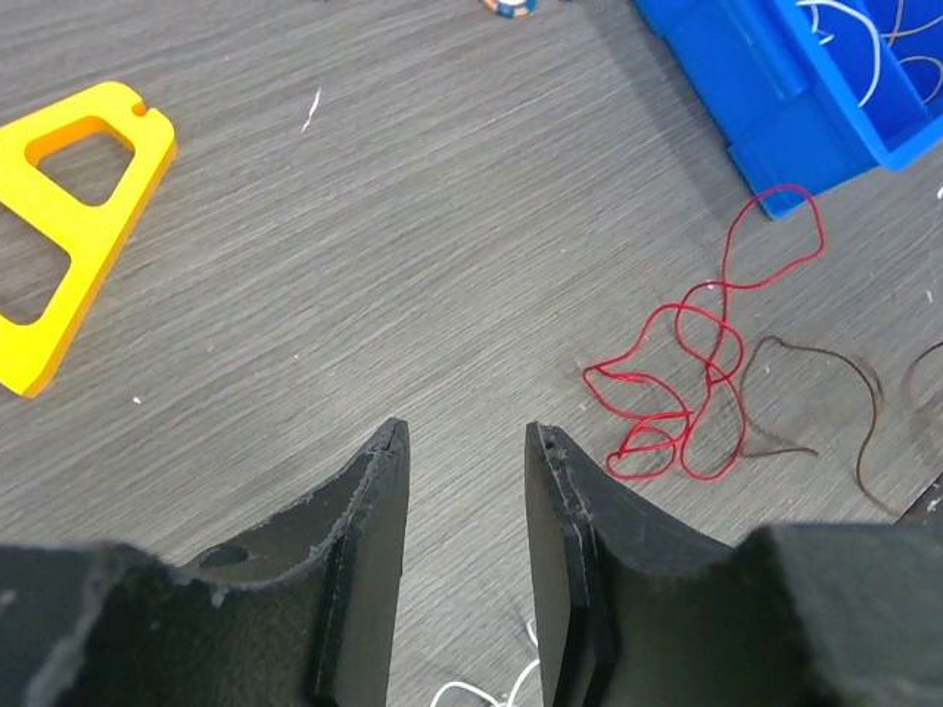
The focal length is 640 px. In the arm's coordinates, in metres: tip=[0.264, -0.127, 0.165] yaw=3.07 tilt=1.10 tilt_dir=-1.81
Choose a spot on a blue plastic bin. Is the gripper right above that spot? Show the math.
Blue plastic bin: at (780, 74)
Going straight down, the gripper lands at: (372, 458)
Error right in the image ≈ 0.202 m
Error up in the image ≈ 0.204 m
Image right, in the arm's axes = (cos(yaw), sin(yaw)) = (cos(3.07), sin(3.07)) = (-0.997, 0.072)
Image up, in the arm's axes = (-sin(yaw), cos(yaw)) = (-0.072, -0.997)
Move = error right × image right + error up × image up = 0.202 × (-0.997, 0.072) + 0.204 × (-0.072, -0.997) = (-0.216, -0.189) m
New position = tip + move = (0.264, -0.127) + (-0.216, -0.189) = (0.048, -0.316) m
Distance to move = √((-0.216)² + (-0.189)²) = 0.287 m
Lined up (within 0.02 m)? 0.287 ≥ 0.02, so no
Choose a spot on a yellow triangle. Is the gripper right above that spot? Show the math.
Yellow triangle: at (12, 349)
Going straight down, the gripper lands at: (372, 458)
Error right in the image ≈ -0.142 m
Error up in the image ≈ 0.039 m
Image right, in the arm's axes = (cos(yaw), sin(yaw)) = (cos(3.07), sin(3.07)) = (-0.997, 0.072)
Image up, in the arm's axes = (-sin(yaw), cos(yaw)) = (-0.072, -0.997)
Move = error right × image right + error up × image up = -0.142 × (-0.997, 0.072) + 0.039 × (-0.072, -0.997) = (0.139, -0.049) m
New position = tip + move = (0.264, -0.127) + (0.139, -0.049) = (0.403, -0.176) m
Distance to move = √(0.139² + (-0.049)²) = 0.147 m
Lined up (within 0.02 m)? 0.147 ≥ 0.02, so no
